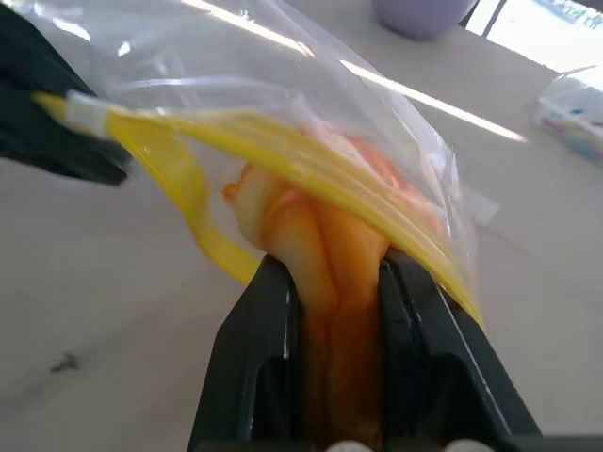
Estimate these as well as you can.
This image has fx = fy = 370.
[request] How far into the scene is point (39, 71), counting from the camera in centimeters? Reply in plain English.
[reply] Approximately 9.4 cm.
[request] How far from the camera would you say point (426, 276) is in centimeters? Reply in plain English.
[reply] The depth is 7.0 cm.
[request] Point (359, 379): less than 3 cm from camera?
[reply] No.
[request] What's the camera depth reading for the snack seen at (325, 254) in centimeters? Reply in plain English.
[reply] Its depth is about 6.9 cm.
